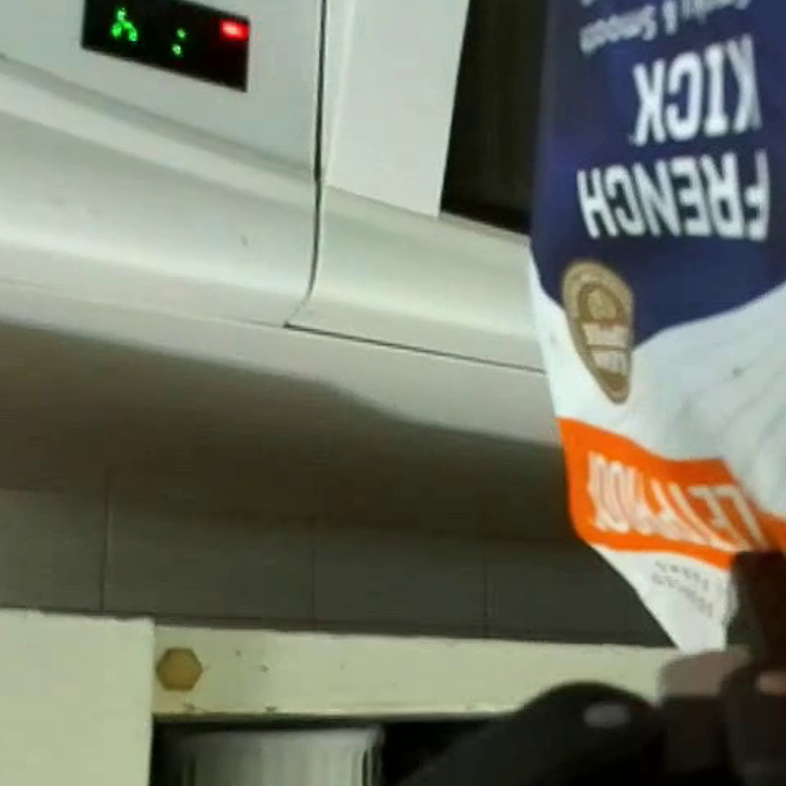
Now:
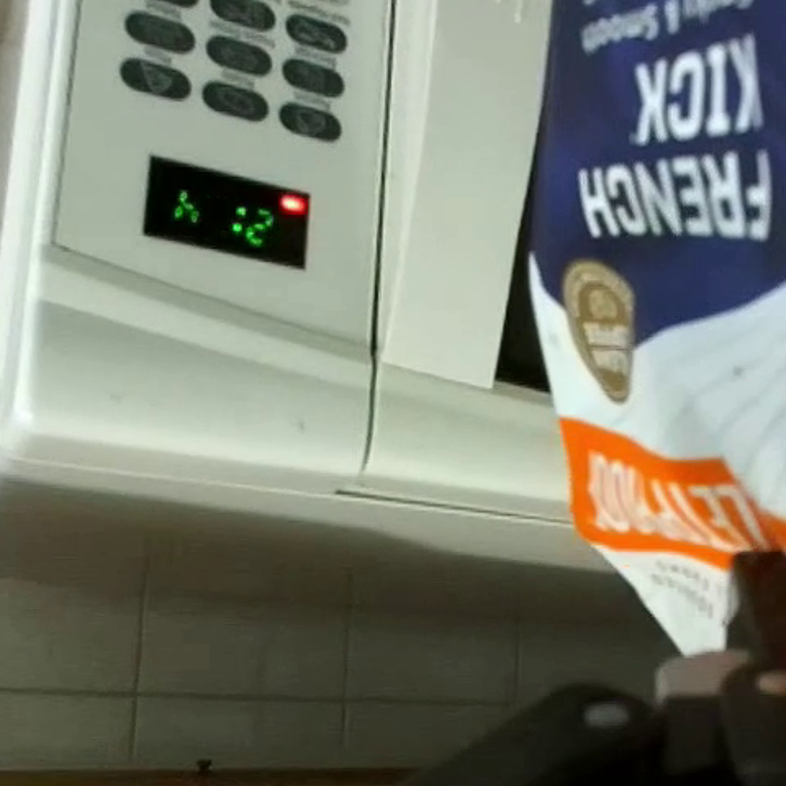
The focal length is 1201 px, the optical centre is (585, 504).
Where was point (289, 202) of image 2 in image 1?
[228, 27]
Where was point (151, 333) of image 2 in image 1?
[91, 143]
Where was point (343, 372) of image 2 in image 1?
[286, 192]
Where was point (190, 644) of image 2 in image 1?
[156, 562]
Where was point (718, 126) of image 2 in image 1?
moved
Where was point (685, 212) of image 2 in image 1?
moved
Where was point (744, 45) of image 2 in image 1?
moved
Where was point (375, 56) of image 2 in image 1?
out of view
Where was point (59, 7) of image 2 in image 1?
out of view
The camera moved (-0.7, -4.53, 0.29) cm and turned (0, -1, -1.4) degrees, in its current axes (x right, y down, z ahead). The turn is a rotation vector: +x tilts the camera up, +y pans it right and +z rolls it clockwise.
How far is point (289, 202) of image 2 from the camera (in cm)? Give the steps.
Same point in image 1: (228, 27)
Lens distortion: small
Without the rotation = (228, 27) rotated by (0, 1, 1.4) degrees = (262, 21)
Parallax in y = 21 - 202 = -181 px
Pixels from centre = 21 - 504 = -483 px
Depth = (focal length * move down - pixels from centre * move ahead) / parallax = (1201 * (-4.53) - (-483) * 0.29) / (-181) = (-5440.53 - (-140.07)) / (-181) = -5300.46 / (-181) = 29.3 cm
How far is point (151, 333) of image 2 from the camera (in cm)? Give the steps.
Same point in image 1: (91, 143)
Lens distortion: small
Without the rotation = (91, 143) rotated by (0, 1, 1.4) degrees = (124, 134)
Parallax in y = 134 - 333 = -199 px
Pixels from centre = 134 - 504 = -370 px
Depth = (focal length * move down - pixels from centre * move ahead) / parallax = (1201 * (-4.53) - (-370) * 0.29) / (-199) = (-5440.53 - (-107.3)) / (-199) = -5333.23 / (-199) = 26.8 cm
